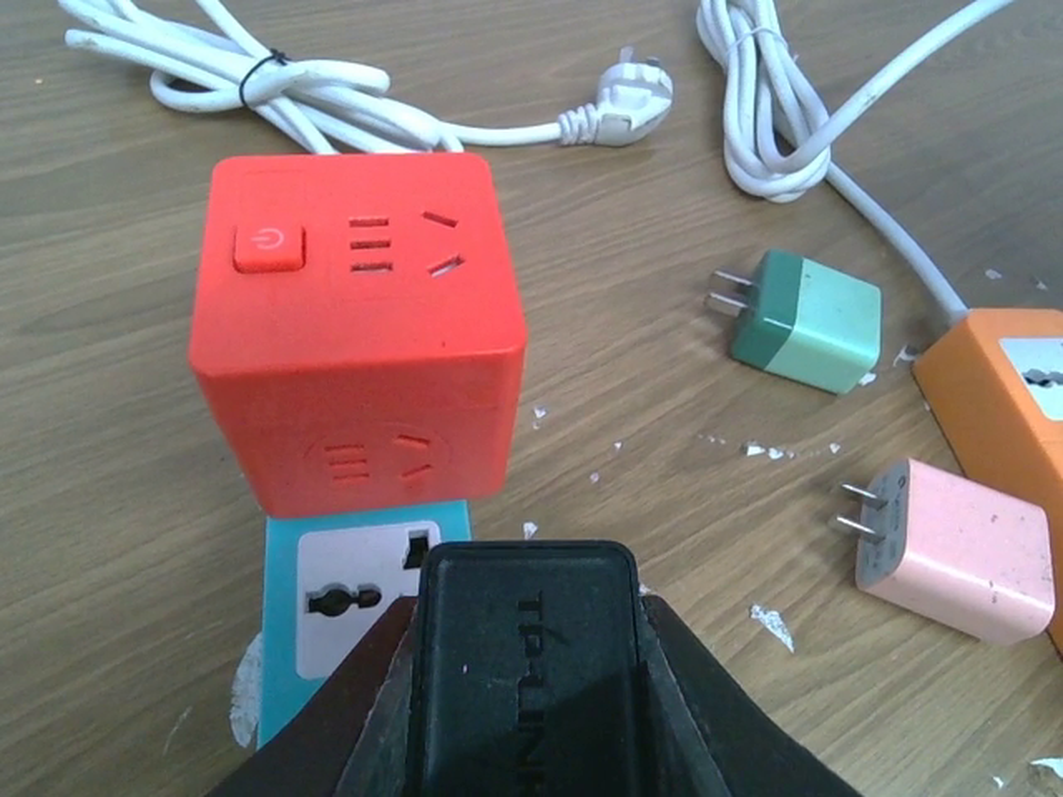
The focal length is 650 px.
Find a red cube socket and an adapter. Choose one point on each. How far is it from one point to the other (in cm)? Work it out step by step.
Red cube socket: pixel (356, 349), depth: about 11.4 cm
Adapter: pixel (954, 548), depth: about 18.1 cm
Difference across the image: about 15.7 cm
Depth difference = 18.1 - 11.4 = 6.7 cm
Total distance = sqrt(difference across the image^2 + depth difference^2) = sqrt(15.7^2 + 6.7^2) = 17.1 cm
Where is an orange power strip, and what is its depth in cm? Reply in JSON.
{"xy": [990, 377], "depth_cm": 21.7}
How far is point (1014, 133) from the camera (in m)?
0.363
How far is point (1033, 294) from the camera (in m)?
0.289
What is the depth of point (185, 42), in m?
0.260
